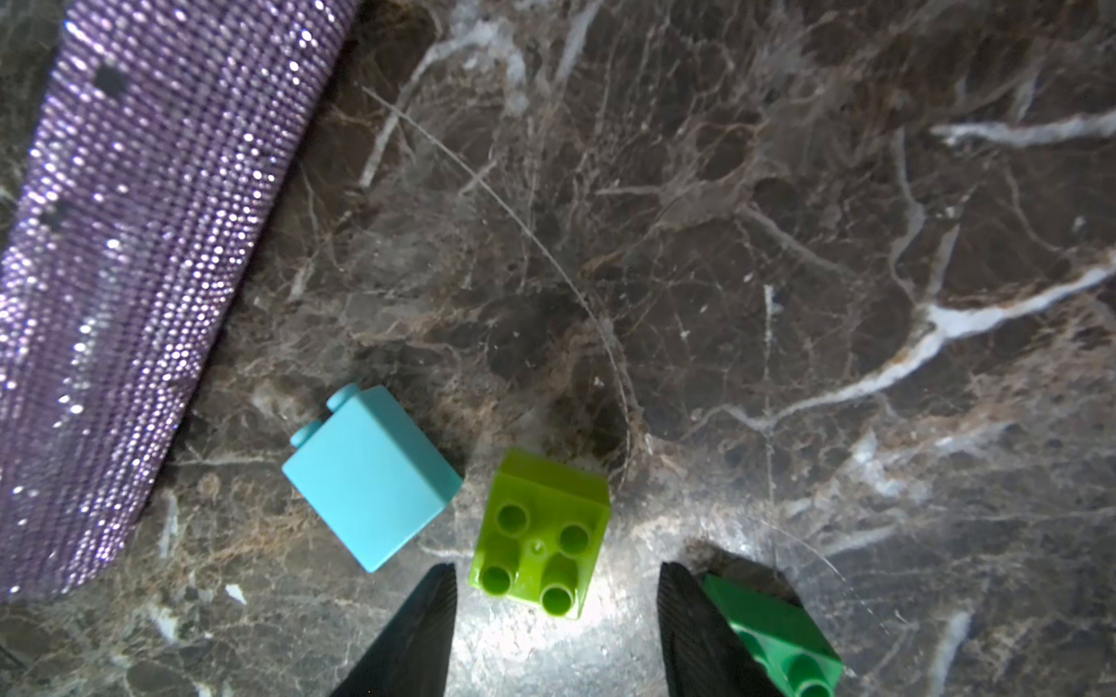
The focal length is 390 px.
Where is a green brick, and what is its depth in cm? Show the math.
Position in the image: (548, 512)
Endpoints: (485, 517), (599, 551)
Size in the image = √((599 - 485)² + (551 - 517)²) = 119 px
Actual size ≈ 3.0 cm
Distance = focal length × actual size / size in the image = 390 × 3.0 / 119 = 9.8 cm
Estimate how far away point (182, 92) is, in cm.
7.9
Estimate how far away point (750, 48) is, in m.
0.10
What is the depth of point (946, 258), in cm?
10.6
